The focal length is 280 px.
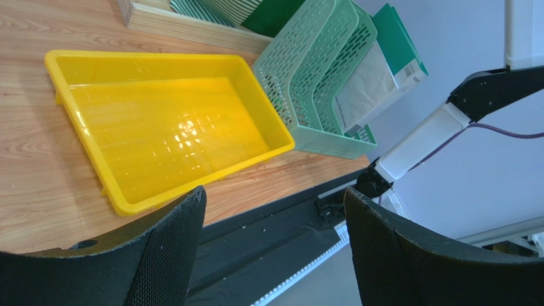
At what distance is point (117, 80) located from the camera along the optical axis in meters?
0.459

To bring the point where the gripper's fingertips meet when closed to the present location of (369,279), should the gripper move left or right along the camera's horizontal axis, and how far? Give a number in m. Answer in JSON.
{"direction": "right", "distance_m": 0.037}

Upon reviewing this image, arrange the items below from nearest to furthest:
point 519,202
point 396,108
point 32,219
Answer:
point 32,219 < point 519,202 < point 396,108

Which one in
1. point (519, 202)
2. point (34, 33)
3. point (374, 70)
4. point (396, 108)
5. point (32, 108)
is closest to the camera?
point (32, 108)

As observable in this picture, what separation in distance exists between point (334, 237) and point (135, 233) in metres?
0.589

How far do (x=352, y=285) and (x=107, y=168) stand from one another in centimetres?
52.2

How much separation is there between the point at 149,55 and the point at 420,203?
0.841 metres

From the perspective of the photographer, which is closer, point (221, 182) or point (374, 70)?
point (221, 182)

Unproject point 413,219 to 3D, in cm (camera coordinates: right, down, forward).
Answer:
(44.2, 20.7, 88.1)

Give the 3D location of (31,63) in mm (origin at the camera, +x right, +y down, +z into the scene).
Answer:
(-357, -135, 398)

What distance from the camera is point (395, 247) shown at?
8.3 cm

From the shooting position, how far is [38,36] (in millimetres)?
424

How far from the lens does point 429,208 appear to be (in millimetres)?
846

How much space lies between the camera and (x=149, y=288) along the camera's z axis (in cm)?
8.2

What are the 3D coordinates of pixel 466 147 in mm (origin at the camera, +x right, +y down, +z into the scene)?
(532, -23, 762)

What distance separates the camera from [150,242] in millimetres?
83

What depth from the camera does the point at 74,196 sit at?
0.355 meters

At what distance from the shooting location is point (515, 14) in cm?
40.0

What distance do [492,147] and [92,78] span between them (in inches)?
36.08

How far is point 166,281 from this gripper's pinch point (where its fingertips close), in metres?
0.071

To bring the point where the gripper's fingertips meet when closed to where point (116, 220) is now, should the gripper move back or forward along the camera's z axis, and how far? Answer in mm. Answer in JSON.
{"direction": "forward", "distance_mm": 223}

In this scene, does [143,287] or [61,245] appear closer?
[143,287]

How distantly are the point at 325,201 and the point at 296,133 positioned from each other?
0.177 m

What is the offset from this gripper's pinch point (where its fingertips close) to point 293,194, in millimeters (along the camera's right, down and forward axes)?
(41, 67, 467)

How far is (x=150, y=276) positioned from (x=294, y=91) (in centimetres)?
68.9

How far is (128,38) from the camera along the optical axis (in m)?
0.529
